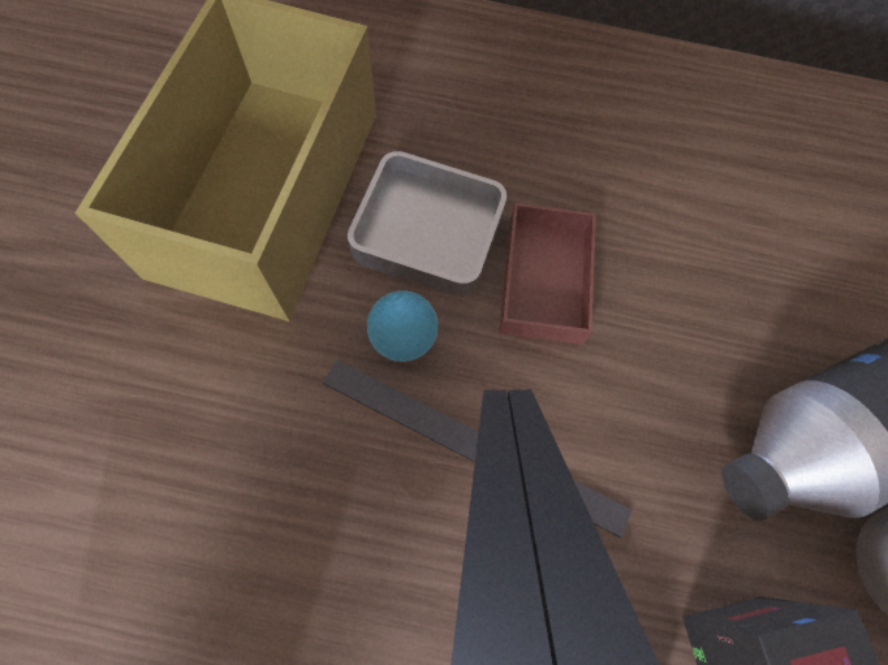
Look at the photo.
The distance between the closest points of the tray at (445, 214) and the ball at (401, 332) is 1.7 cm.
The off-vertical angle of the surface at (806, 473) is 53 deg.
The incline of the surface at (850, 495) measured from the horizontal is 57 deg.
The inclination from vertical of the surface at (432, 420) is 90 deg.
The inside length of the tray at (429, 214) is 7.6 cm.
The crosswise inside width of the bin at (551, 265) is 4.7 cm.
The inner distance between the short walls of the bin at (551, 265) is 7.5 cm.
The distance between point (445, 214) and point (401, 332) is 10.3 cm.
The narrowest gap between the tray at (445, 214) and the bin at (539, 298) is 0.6 cm.
